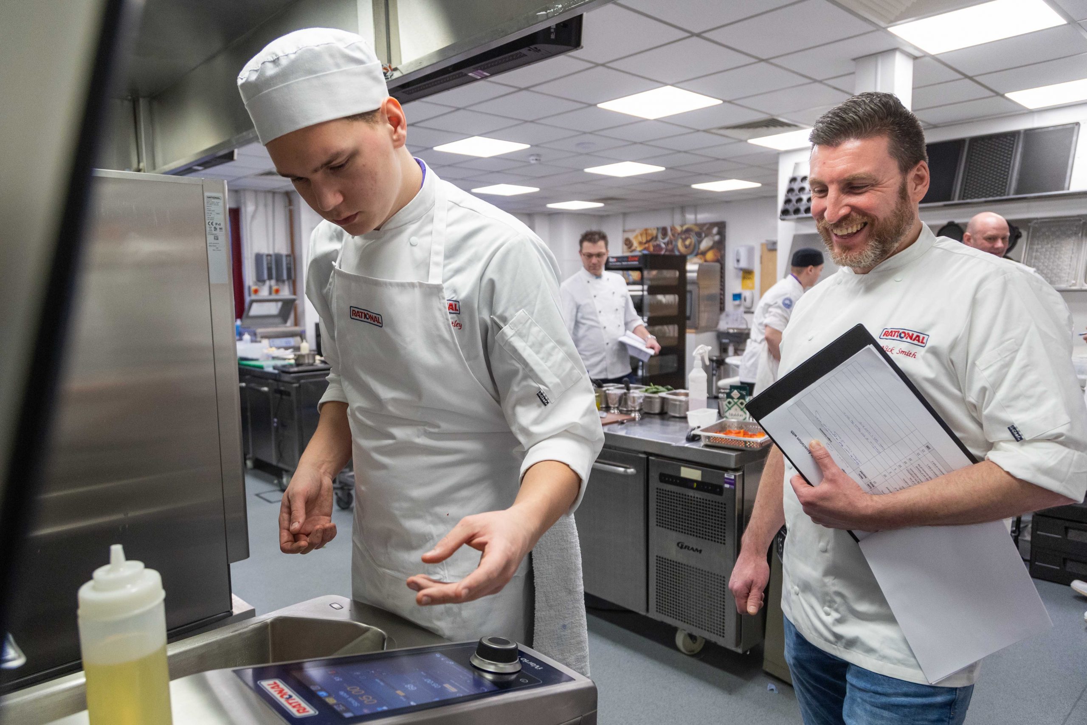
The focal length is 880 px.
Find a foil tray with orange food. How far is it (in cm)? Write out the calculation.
Pixel: (734, 435)
Opposite edges: (695, 433), (769, 437)
Apparent size = √((769 - 695)² + (437 - 433)²) = 74 px
True size ≈ 22.7 cm
Depth = focal length · true size / apparent size = 880 · 22.7 / 74 = 269.9 cm
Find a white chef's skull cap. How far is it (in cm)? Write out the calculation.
Pixel: (310, 80)
Opposite edges: (241, 98), (381, 63)
Apparent size = √((381 - 241)² + (98 - 63)²) = 144 px
True size ≈ 18.0 cm
Depth = focal length · true size / apparent size = 880 · 18.0 / 144 = 110.0 cm
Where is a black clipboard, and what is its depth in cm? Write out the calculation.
Pixel: (823, 370)
Opposite edges: (749, 400), (916, 387)
Apparent size = √((916 - 749)² + (400 - 387)²) = 168 px
True size ≈ 26.0 cm
Depth = focal length · true size / apparent size = 880 · 26.0 / 168 = 136.2 cm
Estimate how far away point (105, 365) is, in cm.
151.4
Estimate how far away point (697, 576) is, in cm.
276.6
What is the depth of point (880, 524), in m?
1.33
